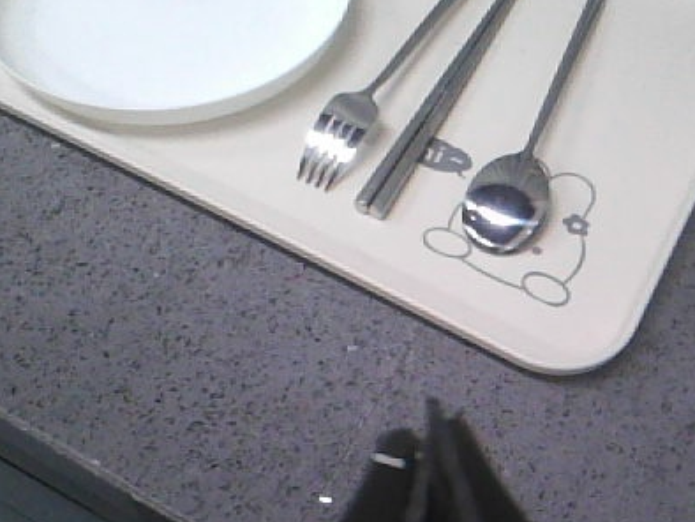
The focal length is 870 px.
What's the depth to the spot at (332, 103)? 39.9 centimeters
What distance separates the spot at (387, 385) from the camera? 33.7 centimeters
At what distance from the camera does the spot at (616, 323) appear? 34.4 centimeters
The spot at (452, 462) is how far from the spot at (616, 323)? 26.2 centimeters
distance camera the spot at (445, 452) 10.3 centimeters
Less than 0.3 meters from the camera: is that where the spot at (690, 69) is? No
